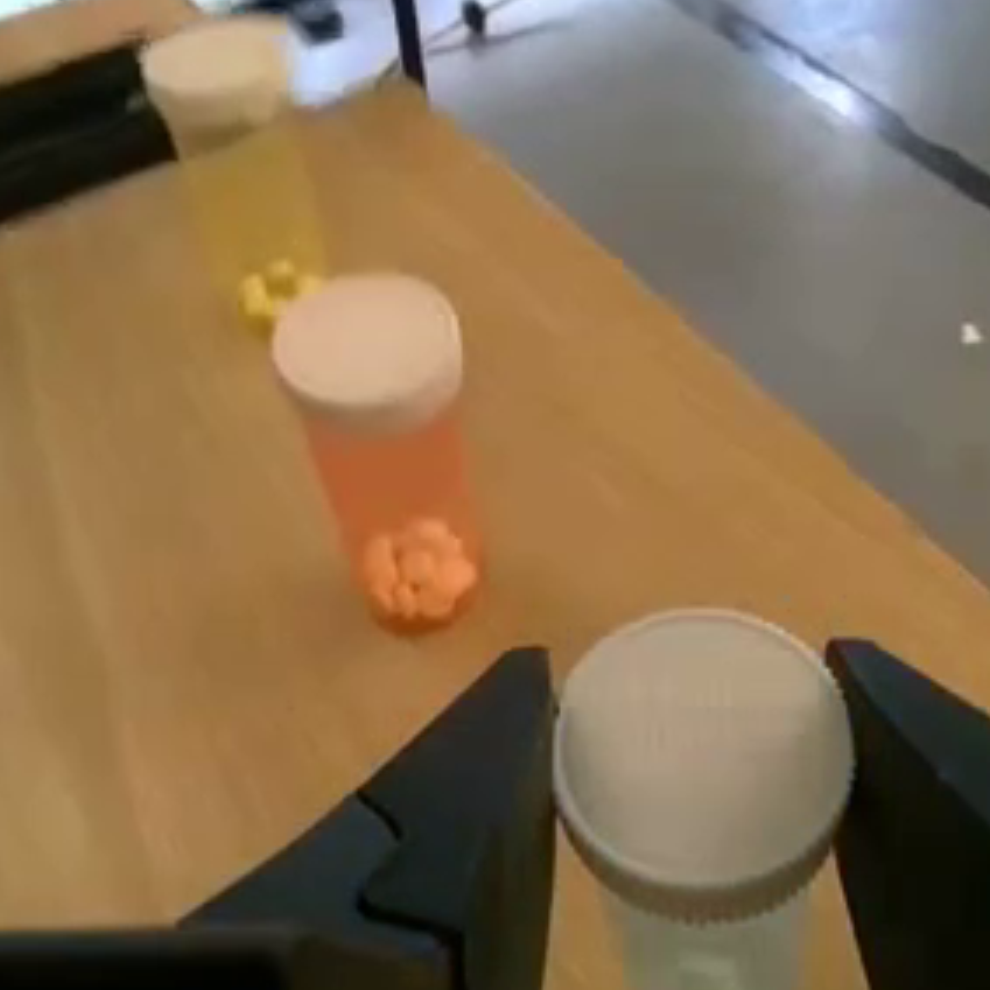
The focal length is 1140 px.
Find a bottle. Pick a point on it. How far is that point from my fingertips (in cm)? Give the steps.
Where the fingertips would meet: at (700, 690), depth ≈ 10.9 cm
Bottle: at (369, 355), depth ≈ 15.8 cm
Ahead = object depth − fingertip depth = 15.8 − 10.9 = 4.9 cm
Right of the fingertips ≈ -4.1 cm
Down from the fingertips ≈ -3.8 cm
Distance = √(ahead² + right² + down²) = √(4.9² + (-4.1)² + (-3.8)²) = 7.4 cm
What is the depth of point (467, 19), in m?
2.251
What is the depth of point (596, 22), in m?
2.258
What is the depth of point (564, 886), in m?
0.172
